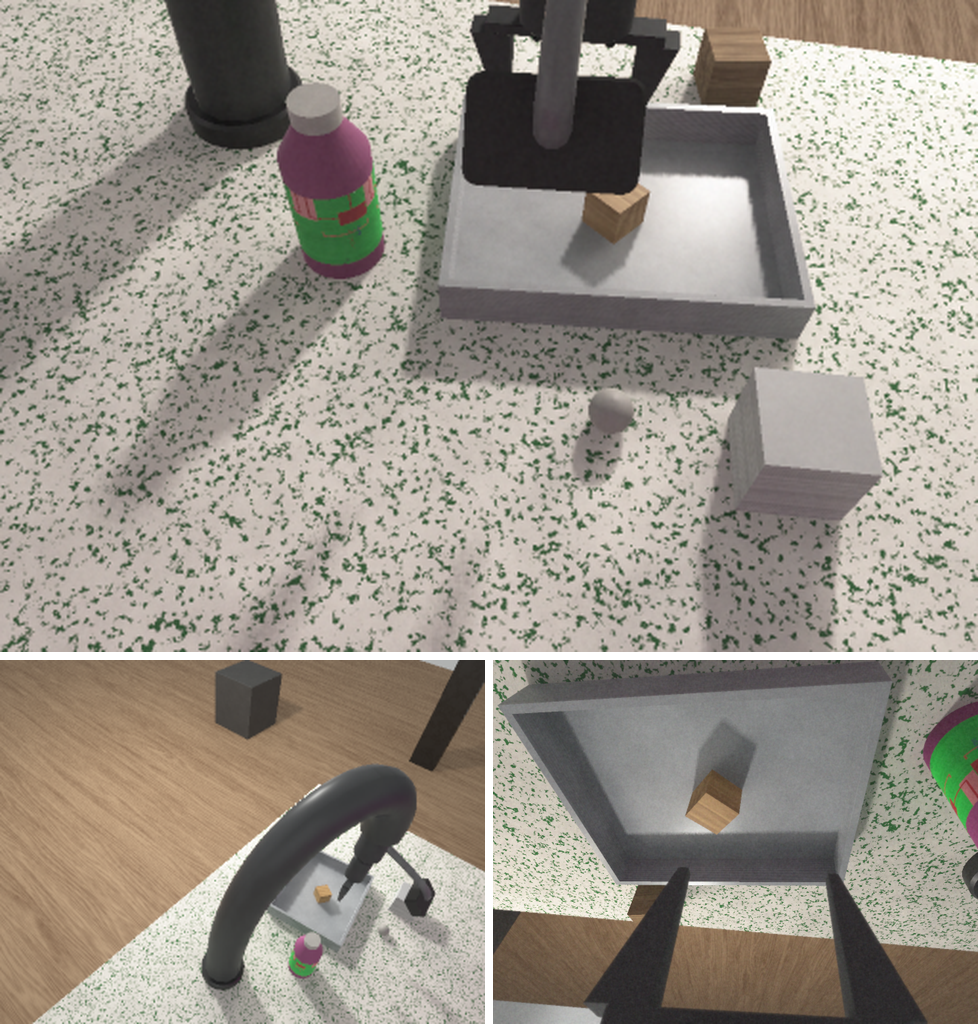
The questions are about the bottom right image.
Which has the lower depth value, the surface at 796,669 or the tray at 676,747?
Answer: The surface at 796,669
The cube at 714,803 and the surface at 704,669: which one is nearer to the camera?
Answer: The surface at 704,669
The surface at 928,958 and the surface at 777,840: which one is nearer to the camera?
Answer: The surface at 777,840
